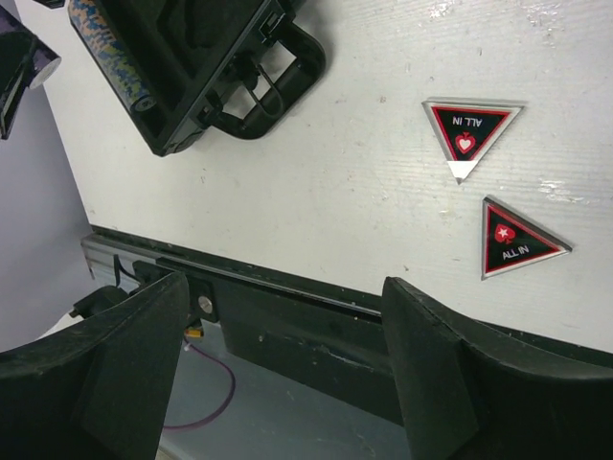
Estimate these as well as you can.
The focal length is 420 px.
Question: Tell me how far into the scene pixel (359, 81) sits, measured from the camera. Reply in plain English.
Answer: 35.5 cm, roughly.

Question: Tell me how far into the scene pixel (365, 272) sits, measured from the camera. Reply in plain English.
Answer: 43.1 cm, roughly.

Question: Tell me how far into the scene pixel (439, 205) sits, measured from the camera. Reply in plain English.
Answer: 35.6 cm, roughly.

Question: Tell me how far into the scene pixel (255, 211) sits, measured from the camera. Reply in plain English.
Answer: 49.3 cm, roughly.

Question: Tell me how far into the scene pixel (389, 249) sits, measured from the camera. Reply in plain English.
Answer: 40.3 cm, roughly.

